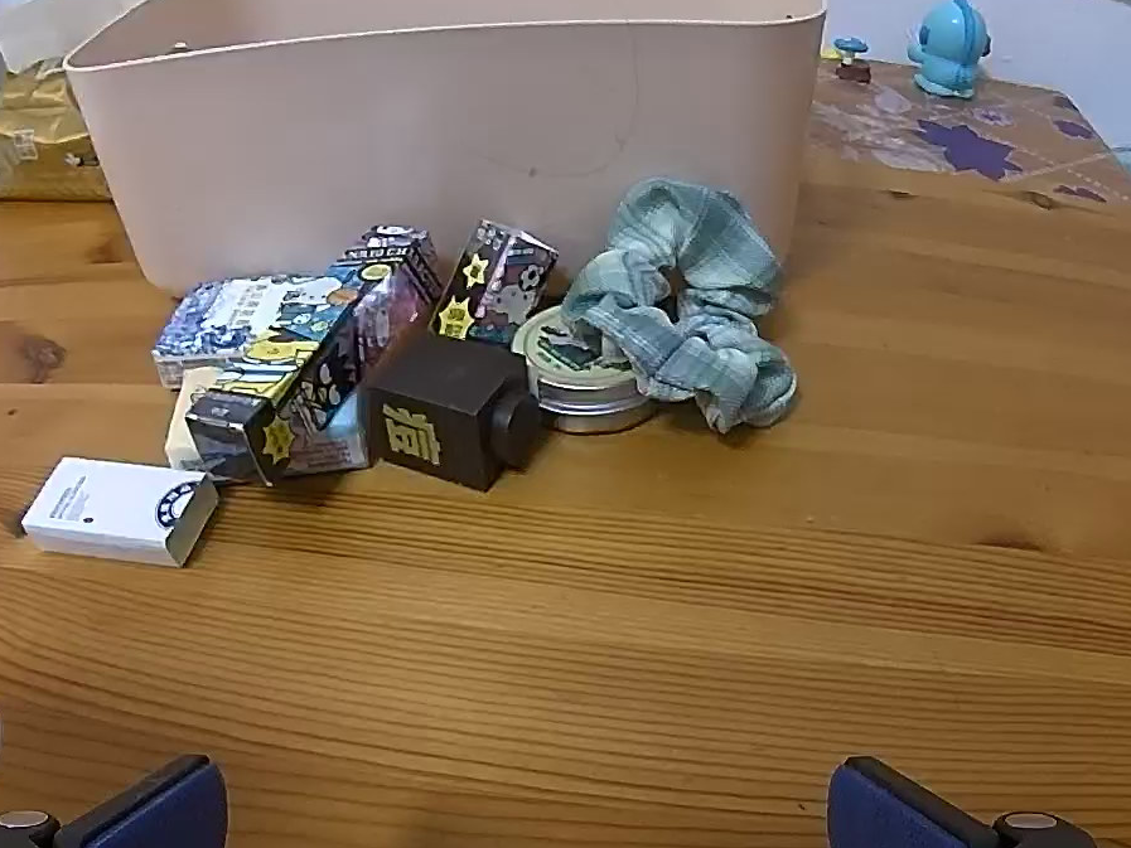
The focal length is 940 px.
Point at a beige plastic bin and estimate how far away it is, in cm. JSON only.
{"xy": [449, 91], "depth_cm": 28.4}
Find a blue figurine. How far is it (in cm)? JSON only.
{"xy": [950, 47], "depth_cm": 49.7}
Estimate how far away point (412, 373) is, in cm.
28.3
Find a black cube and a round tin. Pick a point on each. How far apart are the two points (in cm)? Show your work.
Black cube: pixel (449, 418), depth ≈ 27.4 cm
Round tin: pixel (594, 381), depth ≈ 29.0 cm
Gap in the image plane ≈ 4.6 cm
Depth gap = 29.0 − 27.4 = 1.6 cm
Distance = √(gap in the image plane² + depth gap²) = √(4.6² + 1.6²) = 4.9 cm
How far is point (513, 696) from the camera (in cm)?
23.8
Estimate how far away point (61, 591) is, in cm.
26.9
